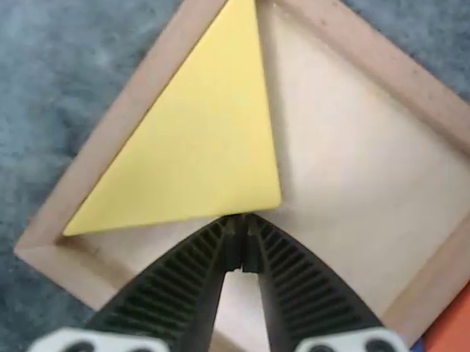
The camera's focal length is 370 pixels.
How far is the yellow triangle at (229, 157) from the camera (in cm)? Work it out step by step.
Physical span ≈ 4.9 cm
Edge pixels: (153, 104), (281, 194)
Span in pixels = √((281 − 153)² + (194 − 104)²) = 156 px
Distance = focal length × physical span ÷ span in pixels = 370 × 4.9 ÷ 156 = 11.6 cm
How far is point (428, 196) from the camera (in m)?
0.12
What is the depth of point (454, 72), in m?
0.12
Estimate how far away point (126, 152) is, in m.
0.12
